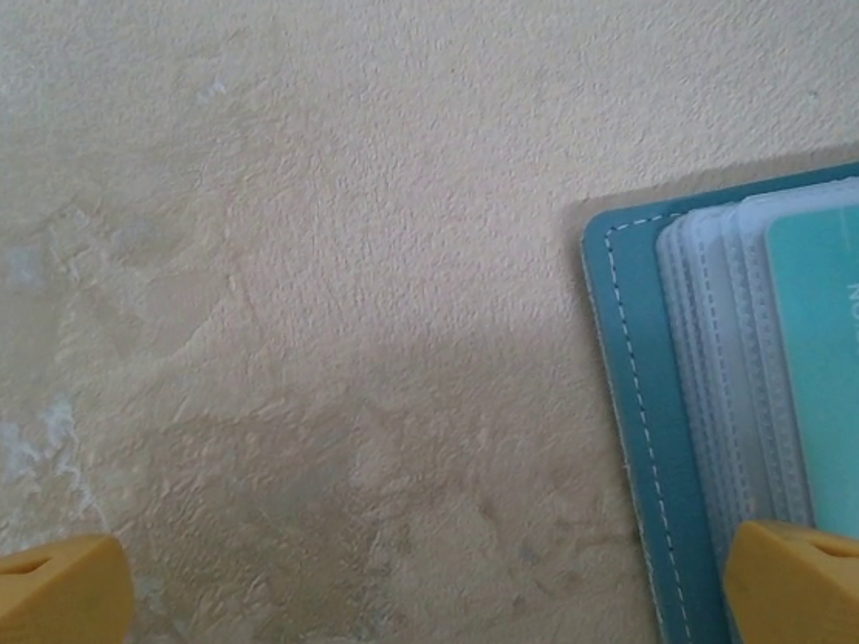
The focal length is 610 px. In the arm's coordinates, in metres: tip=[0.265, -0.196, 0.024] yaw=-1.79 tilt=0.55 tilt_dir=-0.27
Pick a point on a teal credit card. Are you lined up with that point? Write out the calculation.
Teal credit card: at (844, 263)
Going straight down, the gripper lands at: (419, 539)
Offset right in the image ≈ 0.065 m
Offset up in the image ≈ 0.045 m
Image right, in the arm's axes = (cos(yaw), sin(yaw)) = (cos(-1.79), sin(-1.79)) = (-0.217, -0.976)
Image up, in the arm's axes = (-sin(yaw), cos(yaw)) = (0.976, -0.217)
Move = offset right · image right + offset up · image up = 0.065 · (-0.217, -0.976) + 0.045 · (0.976, -0.217) = (0.030, -0.073) m
New position = tip + move = (0.265, -0.196) + (0.030, -0.073) = (0.295, -0.269) m
Distance to move = √(0.030² + (-0.073)²) = 0.079 m
Lined up (within 0.02 m)? 0.079 ≥ 0.02, so no
